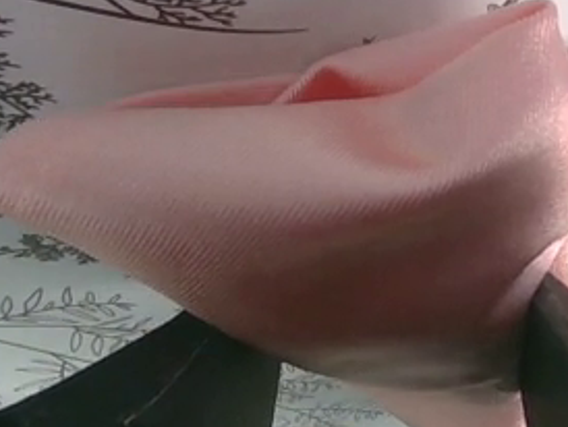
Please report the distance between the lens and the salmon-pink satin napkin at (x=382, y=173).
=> Roughly 102 mm.
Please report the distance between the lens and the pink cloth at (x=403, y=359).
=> Roughly 126 mm.
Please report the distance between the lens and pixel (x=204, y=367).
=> Roughly 97 mm.
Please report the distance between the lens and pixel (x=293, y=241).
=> Roughly 104 mm.
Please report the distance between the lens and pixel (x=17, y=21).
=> Roughly 99 mm.
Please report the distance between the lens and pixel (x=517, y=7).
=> Roughly 105 mm.
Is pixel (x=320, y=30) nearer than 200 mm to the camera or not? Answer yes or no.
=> yes
